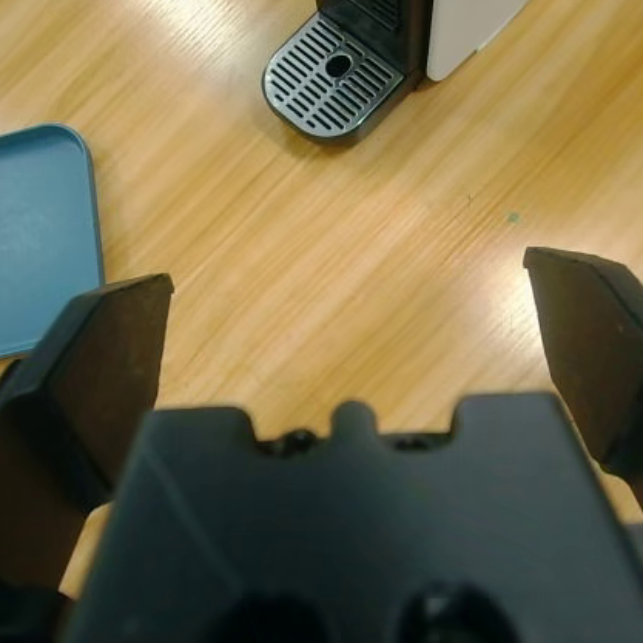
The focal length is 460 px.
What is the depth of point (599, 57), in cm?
32.7
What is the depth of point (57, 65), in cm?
36.9
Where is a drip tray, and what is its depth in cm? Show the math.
Pixel: (326, 84)
Opposite edges: (293, 126), (358, 44)
Apparent size = √((358 − 293)² + (126 − 44)²) = 105 px
True size ≈ 7.4 cm
Depth = focal length × true size ÷ apparent size = 460 × 7.4 ÷ 105 = 32.4 cm
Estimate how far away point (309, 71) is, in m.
0.316
